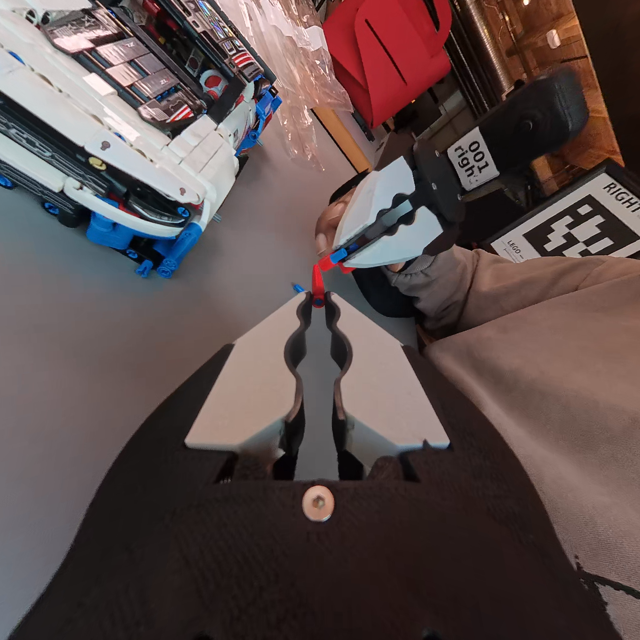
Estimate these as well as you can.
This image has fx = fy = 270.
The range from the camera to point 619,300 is 26.1 cm.
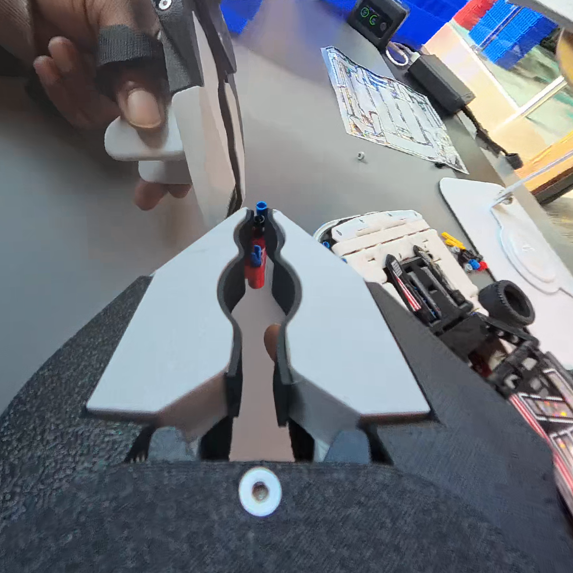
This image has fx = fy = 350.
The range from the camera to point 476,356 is 23.7 cm.
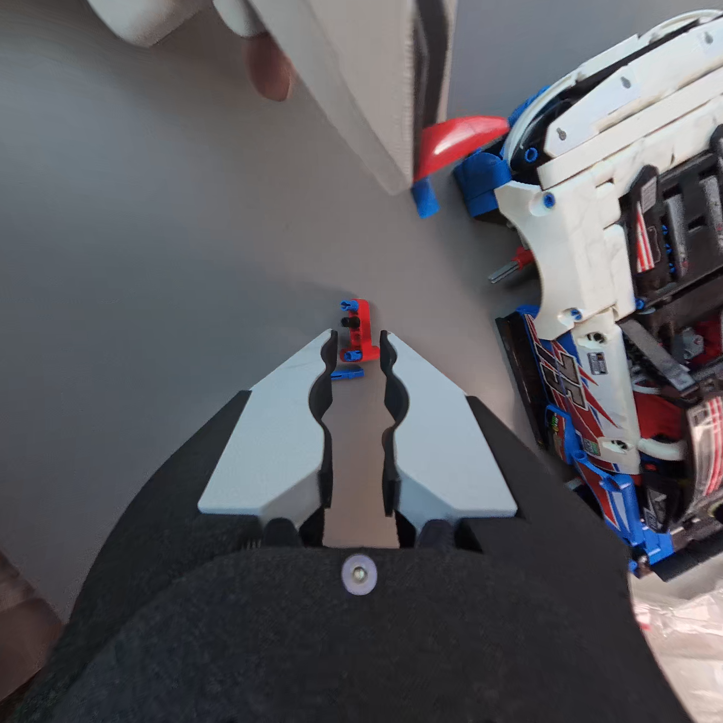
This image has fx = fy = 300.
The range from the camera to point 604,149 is 10.8 cm.
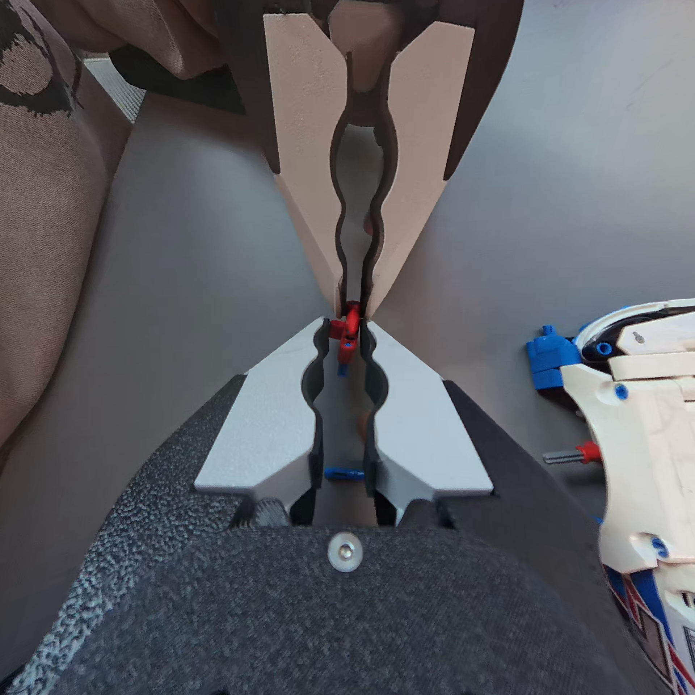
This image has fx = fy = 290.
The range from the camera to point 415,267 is 16.7 cm.
